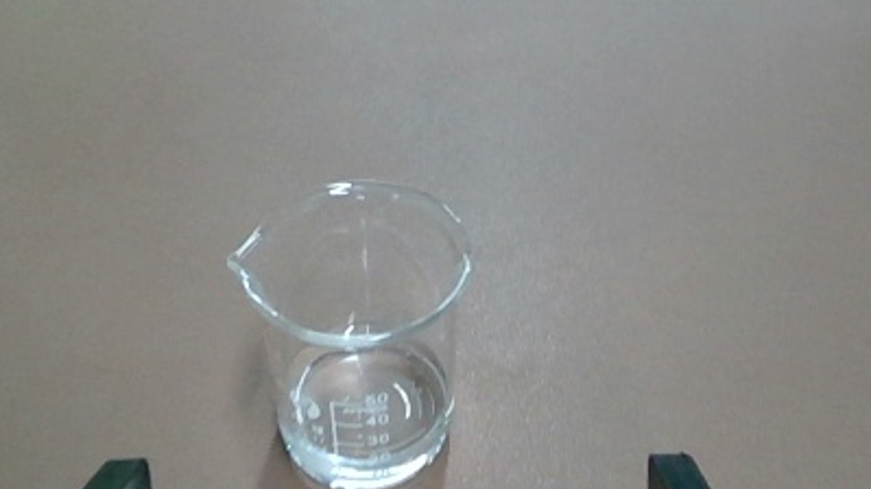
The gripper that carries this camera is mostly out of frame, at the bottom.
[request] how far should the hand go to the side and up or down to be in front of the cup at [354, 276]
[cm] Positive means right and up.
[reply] (-1.7, 2.1)
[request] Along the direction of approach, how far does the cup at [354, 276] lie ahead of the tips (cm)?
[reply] 6.6
